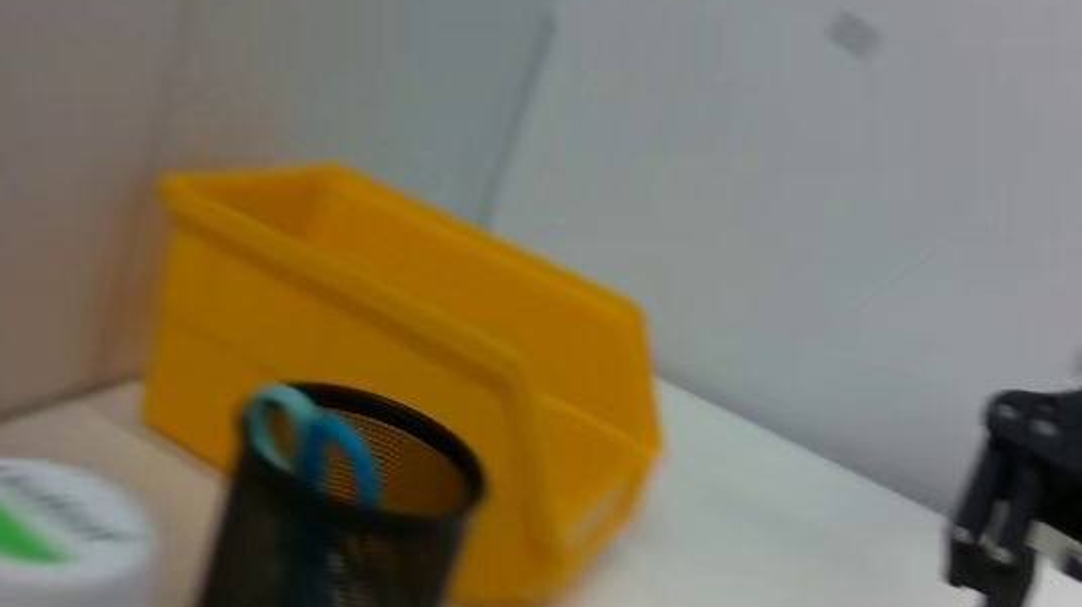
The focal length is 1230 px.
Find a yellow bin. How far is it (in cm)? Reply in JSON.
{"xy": [307, 275], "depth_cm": 50.5}
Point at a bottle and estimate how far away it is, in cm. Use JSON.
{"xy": [25, 557], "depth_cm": 15.7}
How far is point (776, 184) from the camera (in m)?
0.845
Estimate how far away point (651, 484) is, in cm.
70.1
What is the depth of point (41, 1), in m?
0.465
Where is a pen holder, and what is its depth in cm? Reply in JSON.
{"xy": [321, 597], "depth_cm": 36.2}
